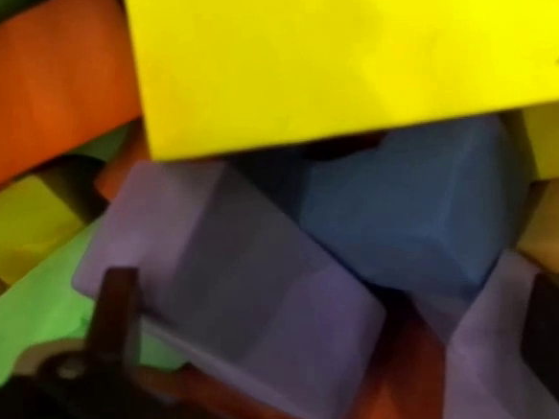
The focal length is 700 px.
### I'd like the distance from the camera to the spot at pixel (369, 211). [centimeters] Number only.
16.6

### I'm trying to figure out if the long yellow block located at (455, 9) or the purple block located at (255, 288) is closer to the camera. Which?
long yellow block

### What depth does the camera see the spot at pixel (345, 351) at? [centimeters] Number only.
18.5

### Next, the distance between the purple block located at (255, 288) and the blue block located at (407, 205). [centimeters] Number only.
4.0

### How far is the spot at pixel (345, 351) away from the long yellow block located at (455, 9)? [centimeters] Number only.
9.4

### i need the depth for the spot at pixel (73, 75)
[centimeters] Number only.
17.6

